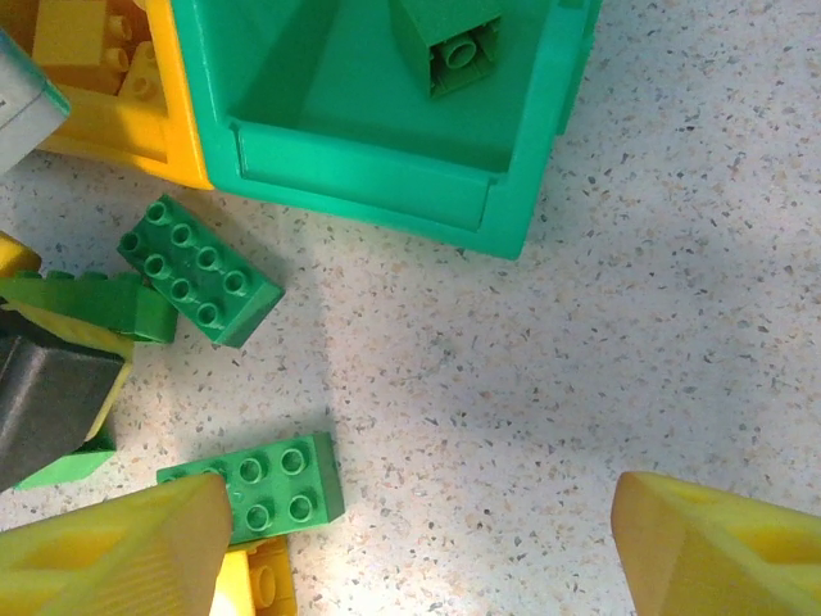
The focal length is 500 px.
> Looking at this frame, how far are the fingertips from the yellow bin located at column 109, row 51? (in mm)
Around 233mm.
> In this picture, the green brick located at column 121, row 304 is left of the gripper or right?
Left.
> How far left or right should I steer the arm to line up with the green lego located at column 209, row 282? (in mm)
Left by 82mm.
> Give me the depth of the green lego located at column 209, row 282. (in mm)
Around 197mm.
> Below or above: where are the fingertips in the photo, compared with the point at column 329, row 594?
Above.
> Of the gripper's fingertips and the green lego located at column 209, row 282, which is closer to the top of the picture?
The green lego located at column 209, row 282.
